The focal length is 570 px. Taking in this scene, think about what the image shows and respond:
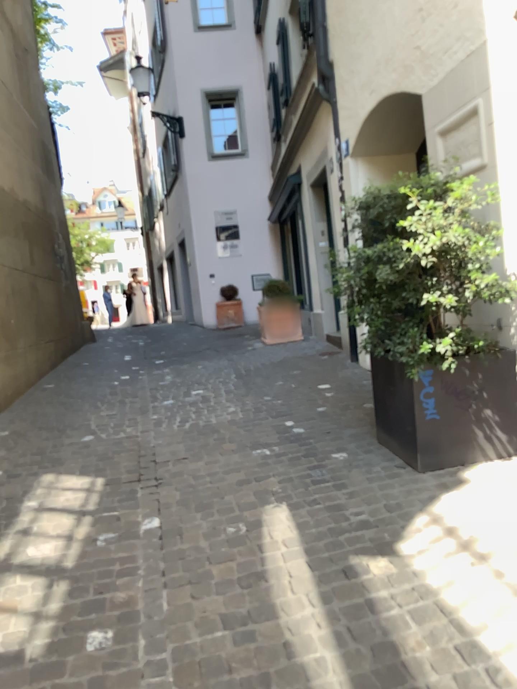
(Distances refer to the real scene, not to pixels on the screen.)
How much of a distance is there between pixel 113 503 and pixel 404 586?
1676mm

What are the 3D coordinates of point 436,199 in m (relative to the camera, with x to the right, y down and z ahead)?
(0.98, -0.79, 3.13)

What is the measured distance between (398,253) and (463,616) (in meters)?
1.72

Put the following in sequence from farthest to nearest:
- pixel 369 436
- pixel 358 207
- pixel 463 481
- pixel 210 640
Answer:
1. pixel 369 436
2. pixel 358 207
3. pixel 463 481
4. pixel 210 640

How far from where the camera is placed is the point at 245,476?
3348 mm

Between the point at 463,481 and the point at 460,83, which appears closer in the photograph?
the point at 463,481

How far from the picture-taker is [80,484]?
11.1 feet

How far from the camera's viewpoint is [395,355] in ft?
10.4

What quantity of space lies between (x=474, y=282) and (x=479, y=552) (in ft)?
4.10

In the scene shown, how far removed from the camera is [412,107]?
4.45 metres

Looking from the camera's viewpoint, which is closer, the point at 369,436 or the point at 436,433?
the point at 436,433

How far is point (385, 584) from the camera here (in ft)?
7.00

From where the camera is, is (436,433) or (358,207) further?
(358,207)

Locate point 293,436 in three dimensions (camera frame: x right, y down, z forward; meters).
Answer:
(0.24, 0.66, 3.97)

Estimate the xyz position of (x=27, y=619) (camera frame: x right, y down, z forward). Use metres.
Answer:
(-0.88, 1.05, 2.14)

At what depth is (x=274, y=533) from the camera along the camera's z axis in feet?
8.59

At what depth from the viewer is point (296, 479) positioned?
321 cm

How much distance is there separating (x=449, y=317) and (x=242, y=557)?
5.13 ft

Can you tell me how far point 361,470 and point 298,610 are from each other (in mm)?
1251

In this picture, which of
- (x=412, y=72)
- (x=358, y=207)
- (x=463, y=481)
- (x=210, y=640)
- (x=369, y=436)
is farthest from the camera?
(x=412, y=72)

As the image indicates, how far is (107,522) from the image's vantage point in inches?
114

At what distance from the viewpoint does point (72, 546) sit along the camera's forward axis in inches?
104

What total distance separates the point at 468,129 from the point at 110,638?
3.29m
